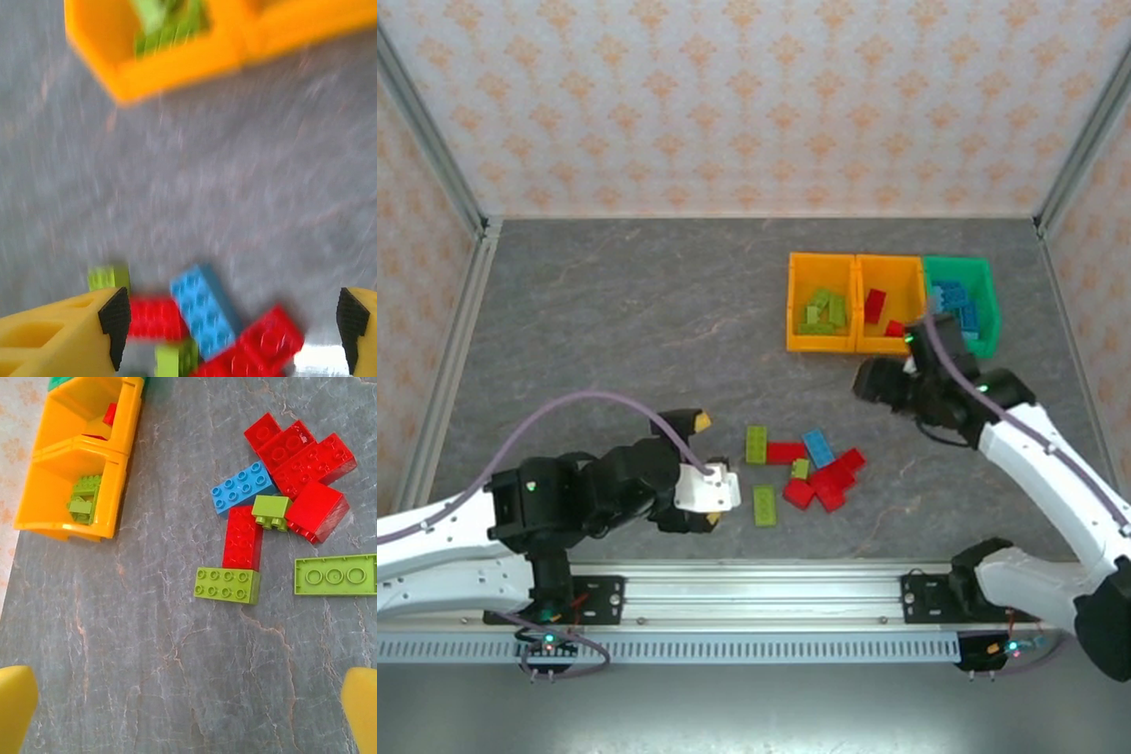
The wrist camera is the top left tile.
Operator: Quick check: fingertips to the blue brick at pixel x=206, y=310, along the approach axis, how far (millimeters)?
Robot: 102 millimeters
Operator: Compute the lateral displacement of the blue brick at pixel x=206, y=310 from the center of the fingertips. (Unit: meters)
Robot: 0.020 meters to the left
